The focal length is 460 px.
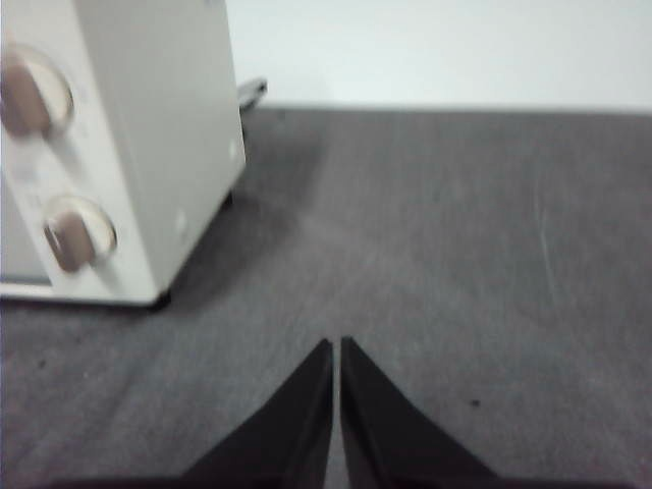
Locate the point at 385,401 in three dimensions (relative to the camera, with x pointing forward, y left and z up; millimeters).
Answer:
(87, -10, -30)

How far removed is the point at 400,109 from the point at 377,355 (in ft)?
1.554

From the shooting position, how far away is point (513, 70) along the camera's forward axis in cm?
64.4

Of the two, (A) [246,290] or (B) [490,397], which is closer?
(B) [490,397]

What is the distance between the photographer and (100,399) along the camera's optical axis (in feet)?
0.817

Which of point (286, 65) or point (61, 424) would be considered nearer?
point (61, 424)

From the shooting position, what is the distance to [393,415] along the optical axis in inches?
3.23

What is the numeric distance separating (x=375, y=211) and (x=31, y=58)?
0.927 feet

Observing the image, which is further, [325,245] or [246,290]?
[325,245]

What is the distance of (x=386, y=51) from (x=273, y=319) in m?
0.481

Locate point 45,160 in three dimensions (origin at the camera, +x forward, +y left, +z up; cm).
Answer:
(22.4, 14.0, 4.0)

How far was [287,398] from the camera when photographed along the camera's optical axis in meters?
0.088

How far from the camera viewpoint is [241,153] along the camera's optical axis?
1.375ft

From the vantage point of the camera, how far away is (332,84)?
67.4cm

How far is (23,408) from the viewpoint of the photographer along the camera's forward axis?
0.244m

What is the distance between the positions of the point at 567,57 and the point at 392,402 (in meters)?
0.684

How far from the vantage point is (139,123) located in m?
0.236
